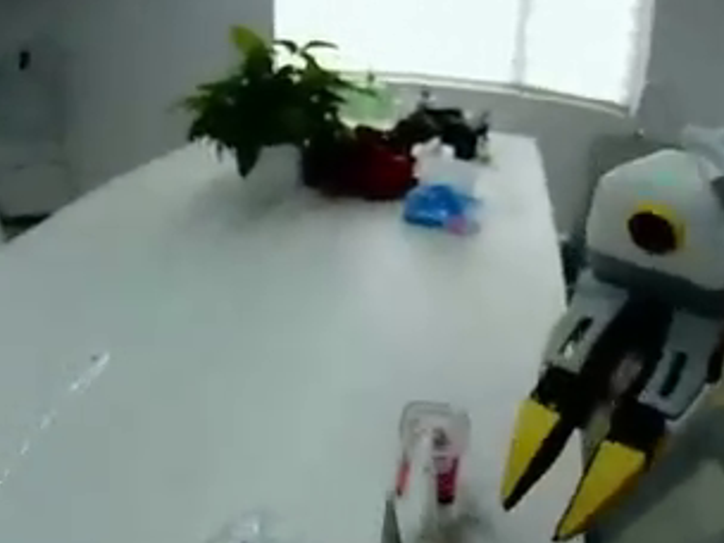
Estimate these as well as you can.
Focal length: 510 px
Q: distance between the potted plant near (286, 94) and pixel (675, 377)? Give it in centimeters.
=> 94.3 cm.
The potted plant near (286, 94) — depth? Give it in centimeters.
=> 99.2 cm.
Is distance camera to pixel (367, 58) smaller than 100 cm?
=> No.
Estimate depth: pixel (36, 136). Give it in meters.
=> 2.556 m.
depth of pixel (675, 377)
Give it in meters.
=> 0.198 m.
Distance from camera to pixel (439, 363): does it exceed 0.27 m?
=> Yes.
